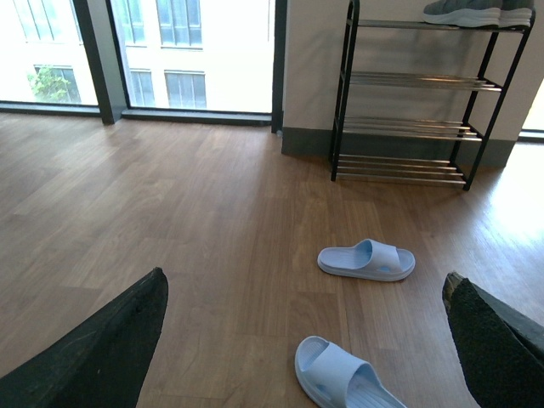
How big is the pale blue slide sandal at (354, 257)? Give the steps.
True size ≈ 22.2 cm
Endpoints: (320, 253), (414, 265)
Size in the image = sqrt((414 - 320)^2 + (265 - 253)^2) = 95 px
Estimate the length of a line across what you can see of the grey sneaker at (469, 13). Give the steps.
True size ≈ 22.0 cm
Endpoints: (423, 13), (500, 13)
Size in the image = 500 - 423 = 77 px
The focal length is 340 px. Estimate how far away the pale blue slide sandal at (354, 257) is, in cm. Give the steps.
Distance = focal length * true size / size in the image = 340 * 22.2 / 95 = 79.5 cm
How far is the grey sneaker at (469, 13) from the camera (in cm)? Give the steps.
Distance = focal length * true size / size in the image = 340 * 22.0 / 77 = 97.1 cm
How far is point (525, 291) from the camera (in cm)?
78.4
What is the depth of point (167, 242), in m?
0.922
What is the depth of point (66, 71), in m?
1.892
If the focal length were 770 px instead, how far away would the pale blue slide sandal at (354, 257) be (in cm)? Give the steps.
Distance = focal length * true size / size in the image = 770 * 22.2 / 95 = 179.9 cm
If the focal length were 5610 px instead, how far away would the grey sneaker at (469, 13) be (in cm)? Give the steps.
Distance = focal length * true size / size in the image = 5610 * 22.0 / 77 = 1602.9 cm
